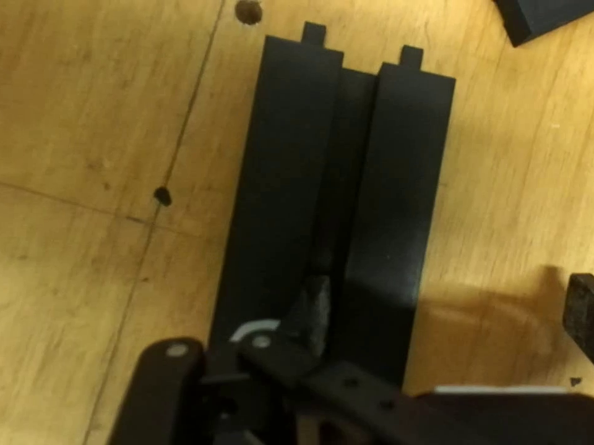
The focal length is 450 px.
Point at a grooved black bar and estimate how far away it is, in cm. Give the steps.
Pixel: (377, 301)
Endpoints: (354, 216), (428, 229)
Span in the image = √((428 − 354)² + (229 − 216)²) = 75 px
Actual span ≈ 2.6 cm
Distance = focal length × actual span ÷ span in the image = 450 × 2.6 ÷ 75 = 15.6 cm
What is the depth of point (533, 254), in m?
0.170
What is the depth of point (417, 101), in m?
0.153
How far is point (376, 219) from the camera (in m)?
0.151
